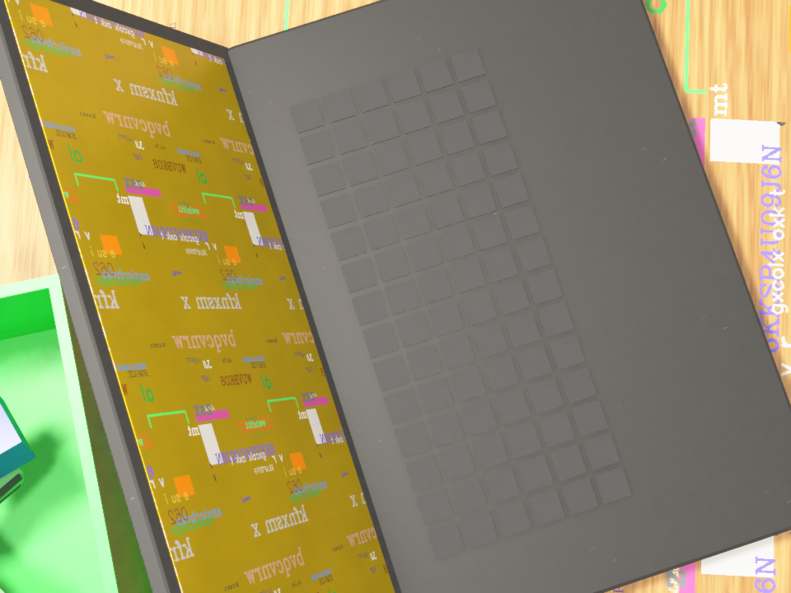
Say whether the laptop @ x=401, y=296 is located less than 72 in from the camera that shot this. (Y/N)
Y.
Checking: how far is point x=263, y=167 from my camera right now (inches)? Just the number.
31.6
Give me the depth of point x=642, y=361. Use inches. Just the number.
31.0
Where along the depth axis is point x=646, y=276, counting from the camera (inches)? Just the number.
31.3
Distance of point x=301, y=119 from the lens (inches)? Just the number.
31.8
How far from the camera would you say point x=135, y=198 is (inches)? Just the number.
26.0
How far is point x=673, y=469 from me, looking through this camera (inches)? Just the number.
30.7
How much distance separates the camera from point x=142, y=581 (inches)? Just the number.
28.8
